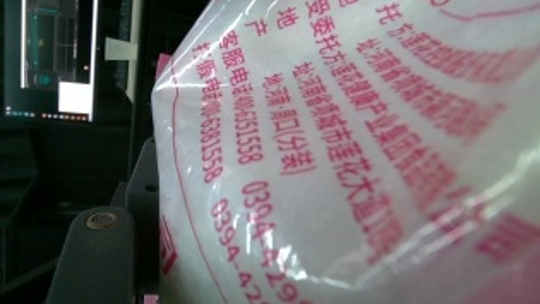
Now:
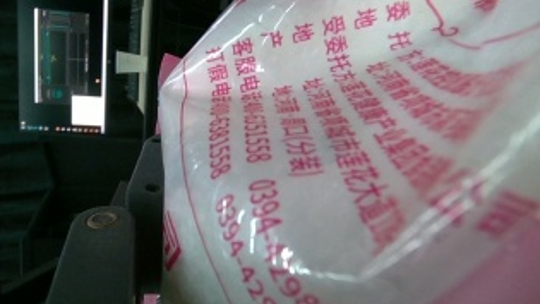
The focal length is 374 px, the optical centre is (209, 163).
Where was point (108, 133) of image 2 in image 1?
[96, 121]
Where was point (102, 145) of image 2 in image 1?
[88, 133]
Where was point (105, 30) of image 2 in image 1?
[95, 16]
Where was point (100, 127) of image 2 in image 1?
[87, 115]
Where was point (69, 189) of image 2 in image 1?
[54, 177]
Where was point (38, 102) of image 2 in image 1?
[24, 87]
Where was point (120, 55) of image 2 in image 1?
[110, 42]
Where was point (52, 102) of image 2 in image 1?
[38, 88]
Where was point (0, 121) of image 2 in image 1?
out of view
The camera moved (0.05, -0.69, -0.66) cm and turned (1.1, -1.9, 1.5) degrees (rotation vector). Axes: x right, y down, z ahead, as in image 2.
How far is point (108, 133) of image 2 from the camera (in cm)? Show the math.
Match in image 1: (96, 121)
Lens distortion: small
With the camera's turn undone = (96, 121) rotated by (-1.1, 1.9, -1.5) degrees = (109, 131)
Disparity in y = 131 - 133 = -2 px, too small to triangulate
Depth by eye ≈ 216.2 cm
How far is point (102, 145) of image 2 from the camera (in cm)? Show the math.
Match in image 1: (88, 133)
Lens distortion: small
With the camera's turn undone = (88, 133) rotated by (-1.1, 1.9, -1.5) degrees = (101, 143)
Disparity in y = 143 - 145 = -2 px, too small to triangulate
Depth by eye ≈ 229.0 cm
